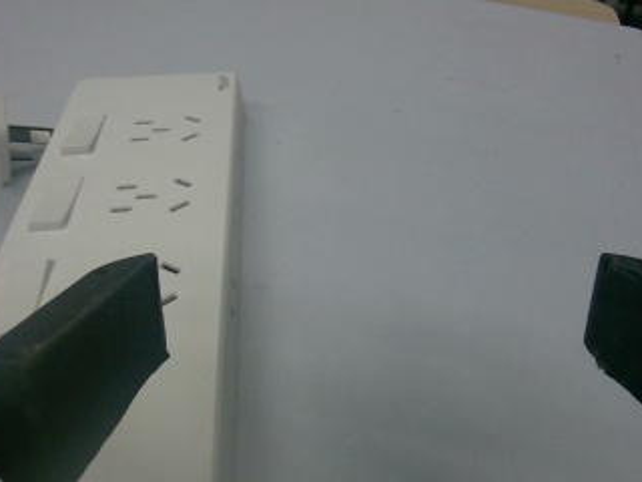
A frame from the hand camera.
What's the range from the camera to the power strip at (197,239) in centimetres?
It's 16.8 cm away.
Could you estimate how far point (510,422) is from the camera in centimetres?
Close to 15.1 cm.
Where along the depth axis is point (490,161), counting from the camera in centimetres?
I'd estimate 23.6 cm.
